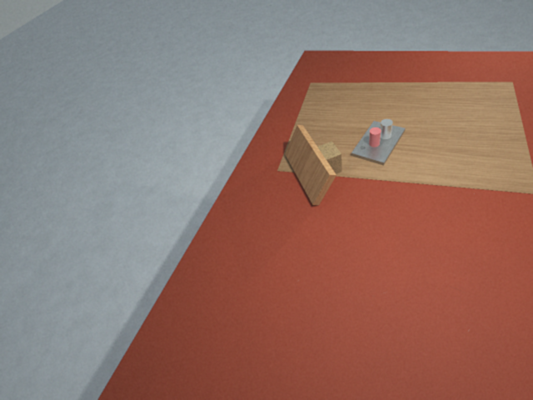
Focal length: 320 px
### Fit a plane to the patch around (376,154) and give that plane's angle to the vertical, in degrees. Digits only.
89

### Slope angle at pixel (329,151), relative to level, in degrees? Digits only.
0

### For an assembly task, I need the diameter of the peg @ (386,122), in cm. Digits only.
2.3

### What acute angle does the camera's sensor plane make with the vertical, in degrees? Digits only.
50

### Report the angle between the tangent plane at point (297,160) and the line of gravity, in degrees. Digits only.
30

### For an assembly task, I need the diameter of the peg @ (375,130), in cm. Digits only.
2.1

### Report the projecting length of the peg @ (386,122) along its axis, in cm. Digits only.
3.4

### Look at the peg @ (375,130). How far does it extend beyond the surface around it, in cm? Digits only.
3.3

